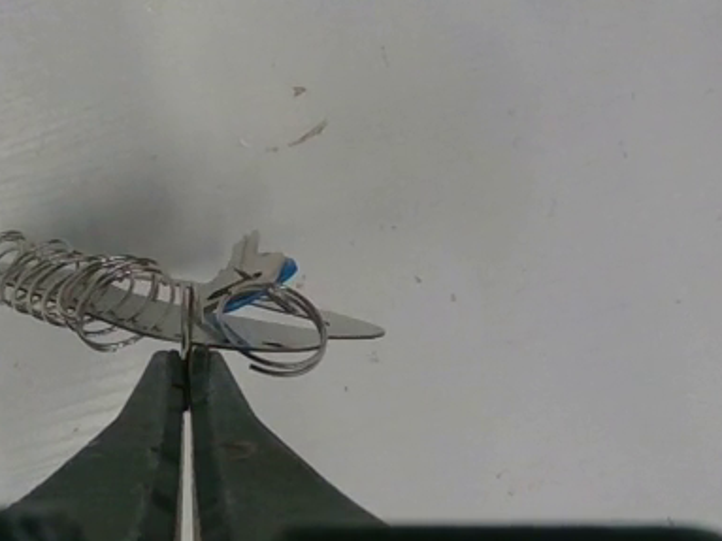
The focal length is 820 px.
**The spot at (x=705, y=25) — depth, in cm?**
36.5cm.

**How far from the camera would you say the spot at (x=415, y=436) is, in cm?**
Looks like 33.2cm.

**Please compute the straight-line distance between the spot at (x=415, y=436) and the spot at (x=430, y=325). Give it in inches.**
I get 1.7in.

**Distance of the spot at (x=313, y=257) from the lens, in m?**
It's 0.311m away.

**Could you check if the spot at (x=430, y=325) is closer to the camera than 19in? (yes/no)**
yes

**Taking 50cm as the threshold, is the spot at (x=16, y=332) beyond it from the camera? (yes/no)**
no

